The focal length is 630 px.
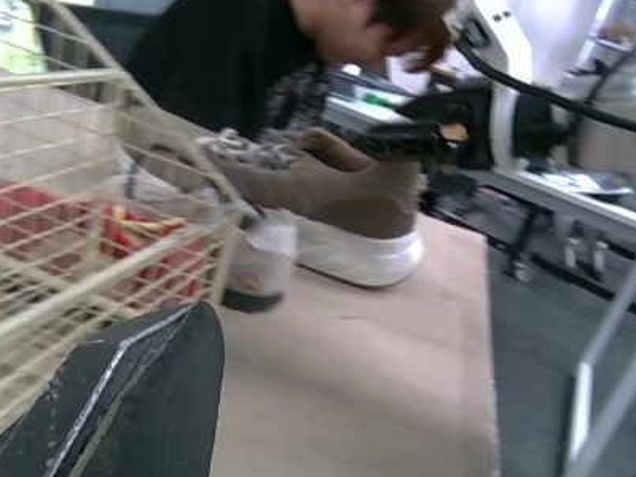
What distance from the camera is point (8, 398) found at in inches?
10.79

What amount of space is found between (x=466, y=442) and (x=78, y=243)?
0.761 ft

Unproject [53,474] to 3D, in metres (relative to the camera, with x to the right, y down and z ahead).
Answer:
(-0.024, 0.021, 0.058)

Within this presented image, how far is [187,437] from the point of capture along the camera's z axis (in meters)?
0.081

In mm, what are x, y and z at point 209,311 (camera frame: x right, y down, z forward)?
(-16, 11, 94)

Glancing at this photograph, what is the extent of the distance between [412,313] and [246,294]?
0.128 meters

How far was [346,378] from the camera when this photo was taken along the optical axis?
0.363 meters

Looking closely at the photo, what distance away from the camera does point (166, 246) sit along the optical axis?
27.8cm

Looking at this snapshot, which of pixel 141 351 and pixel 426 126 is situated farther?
pixel 426 126

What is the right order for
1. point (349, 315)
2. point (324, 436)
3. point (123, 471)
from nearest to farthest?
1. point (123, 471)
2. point (324, 436)
3. point (349, 315)

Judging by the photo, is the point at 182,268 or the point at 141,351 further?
the point at 182,268

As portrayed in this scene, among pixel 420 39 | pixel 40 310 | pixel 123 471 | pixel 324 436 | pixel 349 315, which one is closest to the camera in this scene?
pixel 123 471

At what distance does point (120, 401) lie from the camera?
66 mm

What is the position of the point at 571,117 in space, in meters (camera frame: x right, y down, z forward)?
(0.151, -0.072, 0.367)

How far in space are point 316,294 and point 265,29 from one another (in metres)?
0.686

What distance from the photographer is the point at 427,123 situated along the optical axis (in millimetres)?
425

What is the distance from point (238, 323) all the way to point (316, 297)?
73mm

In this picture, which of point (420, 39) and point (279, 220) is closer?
point (279, 220)

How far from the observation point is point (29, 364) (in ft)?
0.936

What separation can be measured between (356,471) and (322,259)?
0.681 feet

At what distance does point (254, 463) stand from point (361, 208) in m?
0.230

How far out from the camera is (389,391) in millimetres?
362

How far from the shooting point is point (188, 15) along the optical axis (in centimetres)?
103.0
